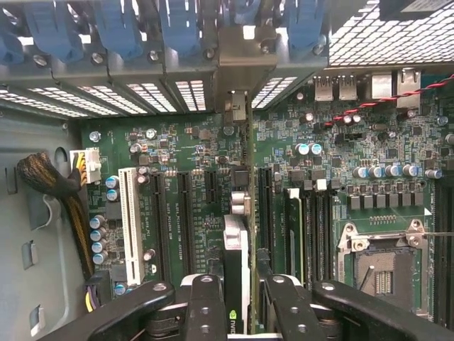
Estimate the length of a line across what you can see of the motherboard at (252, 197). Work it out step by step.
Actual span ≈ 27.6 cm
Edge pixels: (88, 191), (434, 204)
Span in the image = √((434 - 88)² + (204 - 191)²) = 346 px
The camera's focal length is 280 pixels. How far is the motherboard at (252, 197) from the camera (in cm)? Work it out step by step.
Distance = focal length · actual span / span in the image = 280 · 27.6 / 346 = 22.3 cm
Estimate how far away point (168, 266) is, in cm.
21.8
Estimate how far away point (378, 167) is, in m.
0.22
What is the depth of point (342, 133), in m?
0.21
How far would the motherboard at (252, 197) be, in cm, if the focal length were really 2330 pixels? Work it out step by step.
Distance = focal length · actual span / span in the image = 2330 · 27.6 / 346 = 185.9 cm
